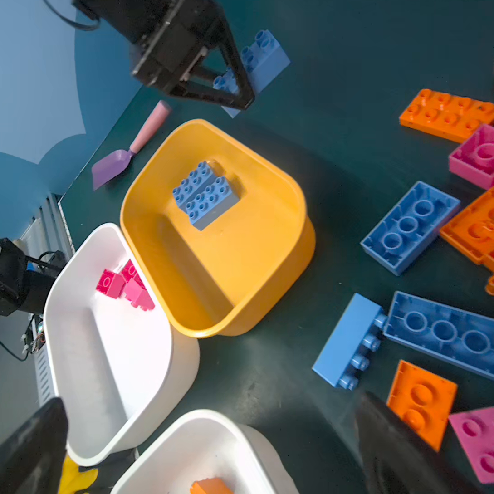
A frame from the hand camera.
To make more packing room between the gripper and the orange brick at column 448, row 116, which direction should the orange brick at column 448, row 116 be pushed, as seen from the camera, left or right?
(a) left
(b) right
b
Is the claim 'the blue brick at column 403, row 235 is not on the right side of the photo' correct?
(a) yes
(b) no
b
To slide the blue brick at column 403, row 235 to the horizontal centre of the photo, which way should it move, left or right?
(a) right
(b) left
b
